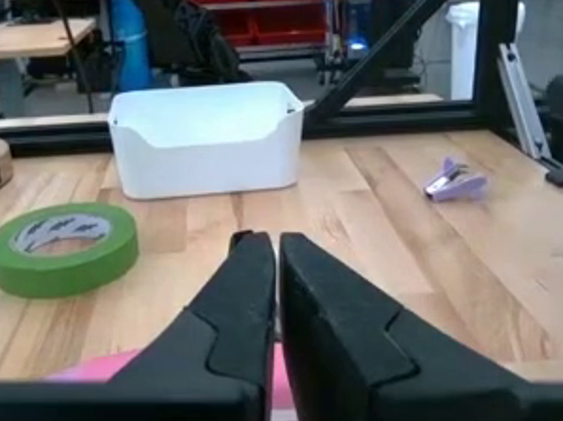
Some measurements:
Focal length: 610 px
Which side edge, left or right, could the green tape reach only after the longer sideways trip?
right
Which side of the photo is the green tape on, left or right?
left
If a crop mistakenly cut the part of the white bin at <189, 150> out of the photo, which half was removed, left or right?
left
Which image half, right or left, should the arm drop a lid in so it shares a side with the part of the white bin at <189, 150>?
left
